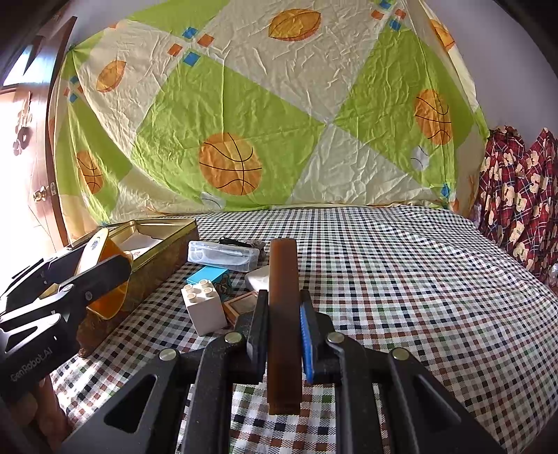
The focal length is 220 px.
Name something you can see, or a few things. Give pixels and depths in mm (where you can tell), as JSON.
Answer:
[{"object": "blue block", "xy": [209, 277]}, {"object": "small brown tile", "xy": [240, 305], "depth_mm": 192}, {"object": "long brown bar", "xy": [283, 314], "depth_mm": 101}, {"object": "tin", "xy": [163, 241], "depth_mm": 262}, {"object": "white brick", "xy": [204, 307], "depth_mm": 170}, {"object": "clear plastic case", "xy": [223, 256]}]

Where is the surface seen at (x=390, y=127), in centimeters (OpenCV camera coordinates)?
(26.3, -27.4, 41.8)

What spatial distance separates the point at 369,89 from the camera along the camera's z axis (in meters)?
0.39

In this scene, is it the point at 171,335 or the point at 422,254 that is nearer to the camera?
the point at 171,335

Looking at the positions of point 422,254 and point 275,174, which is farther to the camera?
point 275,174

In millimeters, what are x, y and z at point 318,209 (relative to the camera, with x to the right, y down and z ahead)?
(91, -75, 513)

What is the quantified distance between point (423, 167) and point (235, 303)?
0.54 meters

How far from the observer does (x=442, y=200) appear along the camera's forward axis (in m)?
0.46

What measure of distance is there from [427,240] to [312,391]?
323mm

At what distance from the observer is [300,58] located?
36.5 cm

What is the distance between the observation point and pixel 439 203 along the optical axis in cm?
46.5

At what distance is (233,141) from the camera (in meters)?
0.45

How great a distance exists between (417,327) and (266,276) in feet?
0.54

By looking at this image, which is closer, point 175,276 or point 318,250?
point 175,276

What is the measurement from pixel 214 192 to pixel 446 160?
2.045 feet

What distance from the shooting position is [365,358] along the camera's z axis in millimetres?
65

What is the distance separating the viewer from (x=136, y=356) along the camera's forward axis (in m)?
0.14

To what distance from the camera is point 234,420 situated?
0.10 meters
